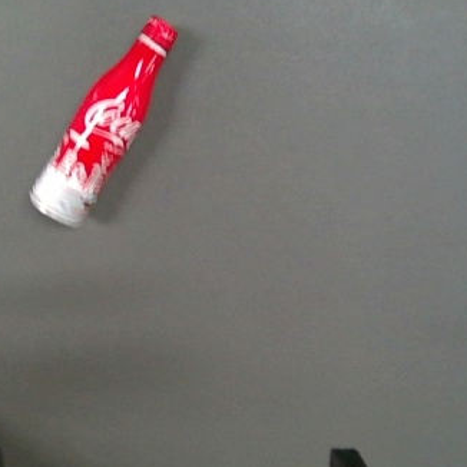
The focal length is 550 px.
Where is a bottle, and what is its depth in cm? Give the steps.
Location: (105, 126)
Endpoints: (50, 217), (167, 22)
Span in the image = √((167 - 50)² + (217 - 22)²) = 227 px
Real span ≈ 18.7 cm
Depth = focal length × real span / span in the image = 550 × 18.7 / 227 = 45.3 cm
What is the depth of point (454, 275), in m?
0.518
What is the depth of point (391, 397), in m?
0.556
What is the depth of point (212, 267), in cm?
52.8
